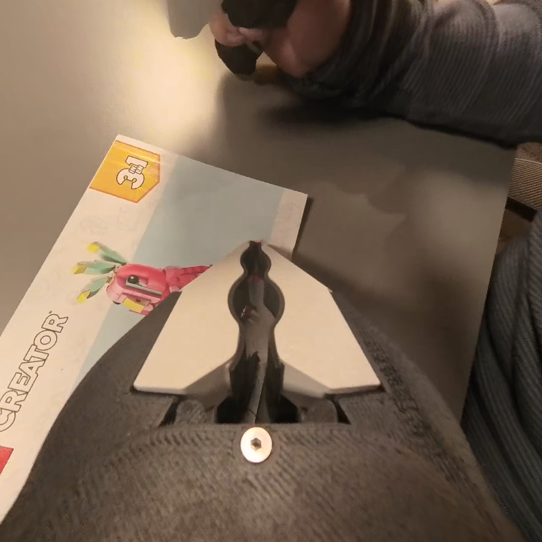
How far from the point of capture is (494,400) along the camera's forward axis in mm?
188

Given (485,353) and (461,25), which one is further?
(485,353)

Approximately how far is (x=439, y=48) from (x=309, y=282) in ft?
0.625

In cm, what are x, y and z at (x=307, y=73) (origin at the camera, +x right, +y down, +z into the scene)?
(2.4, -13.3, 17.3)

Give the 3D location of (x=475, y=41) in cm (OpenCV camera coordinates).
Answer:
(13.3, -15.0, 17.4)

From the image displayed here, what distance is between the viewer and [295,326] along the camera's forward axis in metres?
0.083

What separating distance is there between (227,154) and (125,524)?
7.07 inches

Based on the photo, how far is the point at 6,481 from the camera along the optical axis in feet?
0.330

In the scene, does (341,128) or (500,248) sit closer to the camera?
(341,128)

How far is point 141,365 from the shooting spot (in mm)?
68

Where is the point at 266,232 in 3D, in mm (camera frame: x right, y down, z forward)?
(-4, -25, 163)

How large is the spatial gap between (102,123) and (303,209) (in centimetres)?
14.0

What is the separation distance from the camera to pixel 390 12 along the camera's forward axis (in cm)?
15.3

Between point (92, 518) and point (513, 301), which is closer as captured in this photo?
point (92, 518)

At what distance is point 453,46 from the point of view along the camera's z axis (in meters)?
0.173

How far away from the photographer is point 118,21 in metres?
0.183

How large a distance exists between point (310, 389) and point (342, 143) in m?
0.191

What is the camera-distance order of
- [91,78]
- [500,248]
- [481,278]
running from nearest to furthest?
[91,78] → [481,278] → [500,248]

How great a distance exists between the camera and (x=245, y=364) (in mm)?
137

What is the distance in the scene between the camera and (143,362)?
0.069 metres

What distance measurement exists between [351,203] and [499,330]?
0.492 feet

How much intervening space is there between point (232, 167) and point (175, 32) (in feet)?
0.233

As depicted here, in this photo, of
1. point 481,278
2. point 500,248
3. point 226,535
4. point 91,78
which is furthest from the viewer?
point 500,248
